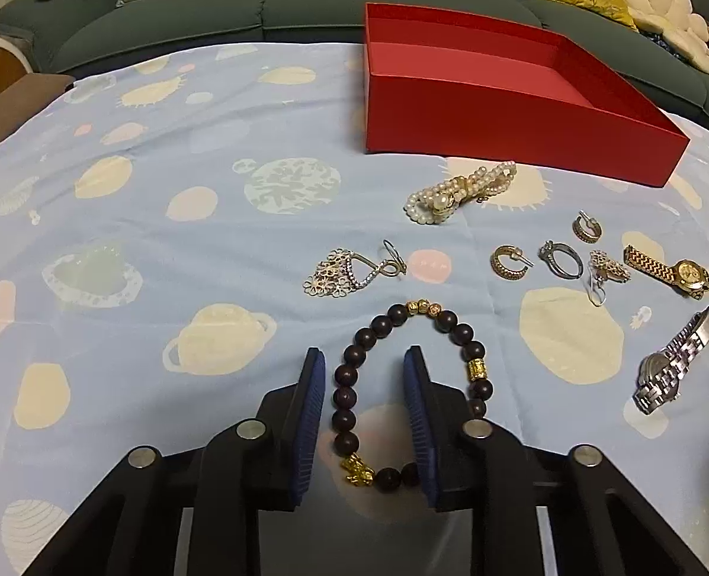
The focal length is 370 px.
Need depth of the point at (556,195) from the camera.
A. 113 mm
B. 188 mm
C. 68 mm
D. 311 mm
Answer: B
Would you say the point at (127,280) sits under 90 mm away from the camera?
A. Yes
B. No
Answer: B
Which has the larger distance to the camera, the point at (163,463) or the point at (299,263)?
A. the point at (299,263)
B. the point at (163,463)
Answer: A
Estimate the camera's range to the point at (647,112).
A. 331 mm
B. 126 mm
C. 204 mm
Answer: C
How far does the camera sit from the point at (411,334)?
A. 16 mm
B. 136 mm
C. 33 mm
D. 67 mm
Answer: B
